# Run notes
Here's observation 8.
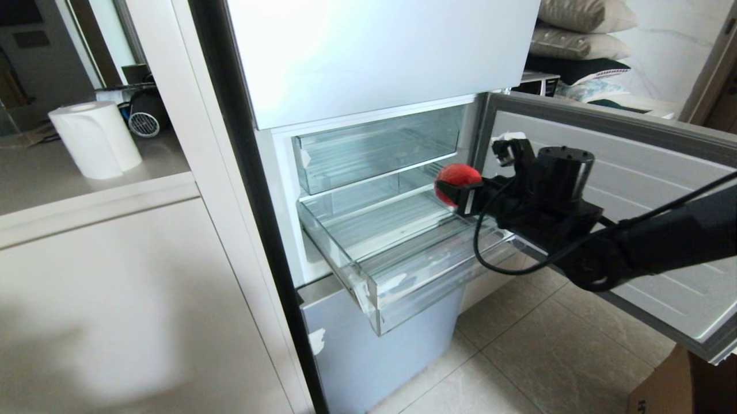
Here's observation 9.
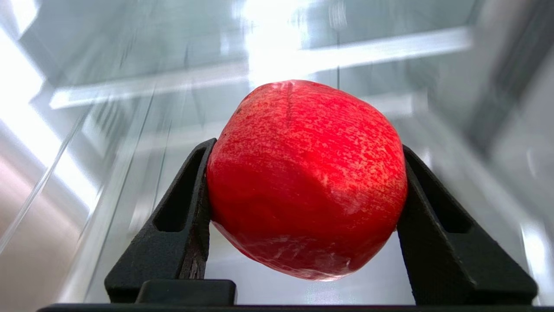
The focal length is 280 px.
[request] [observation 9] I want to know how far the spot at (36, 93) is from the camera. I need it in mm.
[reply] Roughly 292 mm
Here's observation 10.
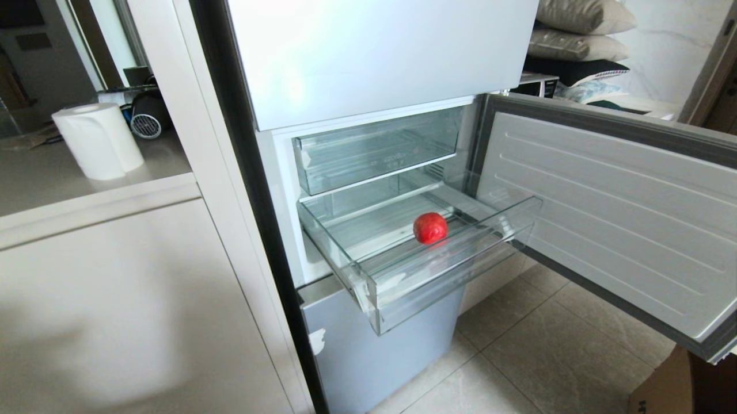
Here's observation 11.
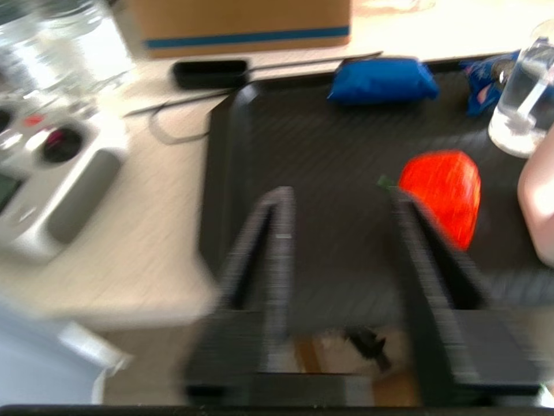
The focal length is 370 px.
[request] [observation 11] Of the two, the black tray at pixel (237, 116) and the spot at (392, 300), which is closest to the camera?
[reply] The spot at (392, 300)
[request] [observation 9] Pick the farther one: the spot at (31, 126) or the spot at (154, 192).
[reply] The spot at (154, 192)
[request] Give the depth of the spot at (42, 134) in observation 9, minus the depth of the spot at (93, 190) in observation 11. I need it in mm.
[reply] -72 mm
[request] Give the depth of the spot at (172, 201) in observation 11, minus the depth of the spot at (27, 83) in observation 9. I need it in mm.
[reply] 91 mm
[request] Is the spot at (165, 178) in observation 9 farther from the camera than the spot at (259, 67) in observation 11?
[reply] No
